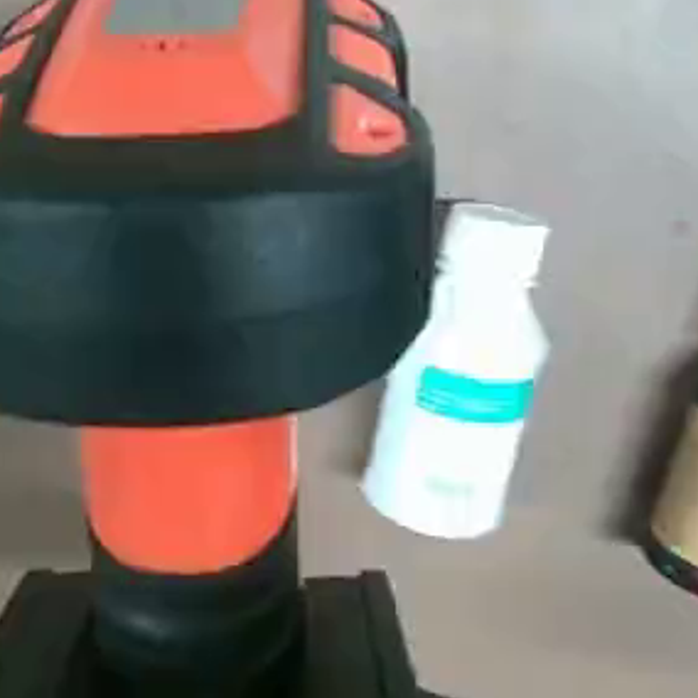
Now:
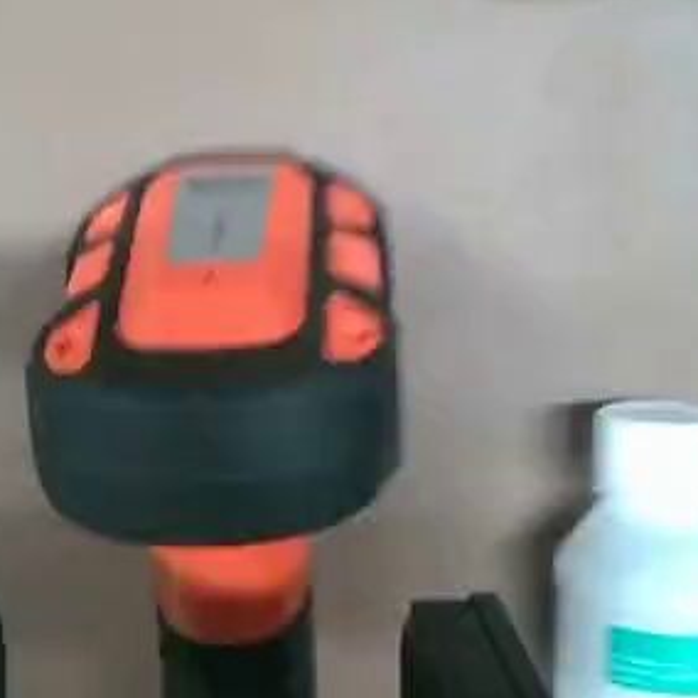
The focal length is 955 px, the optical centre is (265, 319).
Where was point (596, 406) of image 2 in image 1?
[453, 202]
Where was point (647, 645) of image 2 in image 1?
[452, 382]
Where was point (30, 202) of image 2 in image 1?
out of view
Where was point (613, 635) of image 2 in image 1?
[428, 372]
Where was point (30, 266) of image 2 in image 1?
[18, 8]
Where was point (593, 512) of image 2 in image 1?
[434, 282]
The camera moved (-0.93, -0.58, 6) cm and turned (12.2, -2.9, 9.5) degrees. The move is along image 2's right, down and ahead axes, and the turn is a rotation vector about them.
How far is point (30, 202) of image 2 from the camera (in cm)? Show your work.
Match in image 1: out of view, so can't triangulate
Depth by eye ≈ 24.3 cm
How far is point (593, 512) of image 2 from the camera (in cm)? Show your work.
Match in image 1: (434, 282)
Lens distortion: small
With the camera's turn undone = (434, 282) rotated by (-12.2, 2.9, -9.5) degrees = (495, 454)
Shift in x = 495 − 593 = -98 px
Pixels from centre = 495 − 265 = 230 px
Depth = (focal length × move right − pixels from centre × move ahead) / shift = (955 × (-0.93) − 230 × 6) / (-98) = (-888.15 − 1380) / (-98) = -2268.15 / (-98) = 23.1 cm
